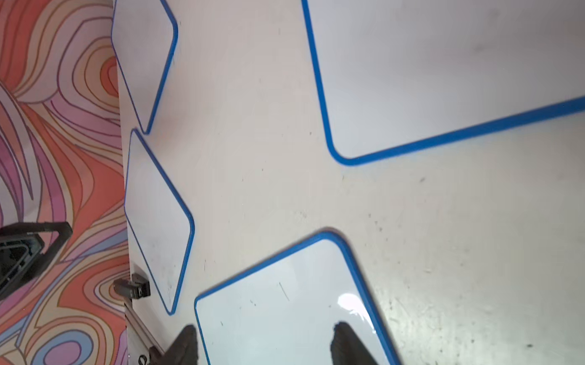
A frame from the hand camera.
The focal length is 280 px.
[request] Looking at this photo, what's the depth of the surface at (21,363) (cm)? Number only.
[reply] 58.3
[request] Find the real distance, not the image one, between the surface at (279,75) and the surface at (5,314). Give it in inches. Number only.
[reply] 29.9
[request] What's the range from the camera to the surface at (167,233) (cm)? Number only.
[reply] 48.2
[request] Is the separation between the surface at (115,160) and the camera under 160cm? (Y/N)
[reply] Y
